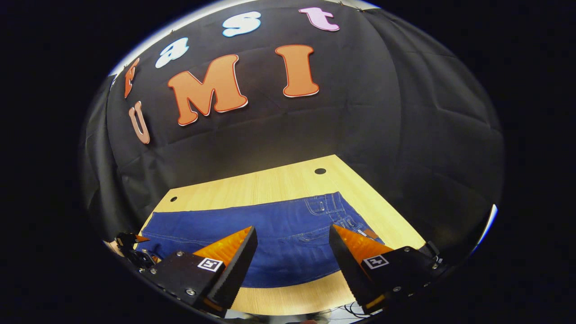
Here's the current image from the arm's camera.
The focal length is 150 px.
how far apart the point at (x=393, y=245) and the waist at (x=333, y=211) Close to 0.215 meters.
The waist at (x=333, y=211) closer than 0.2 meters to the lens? No.
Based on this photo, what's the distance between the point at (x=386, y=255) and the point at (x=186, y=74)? About 0.837 meters, straight-line.
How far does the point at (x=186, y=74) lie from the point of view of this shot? 0.401 meters, roughly.
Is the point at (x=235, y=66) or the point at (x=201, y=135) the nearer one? The point at (x=235, y=66), I think.
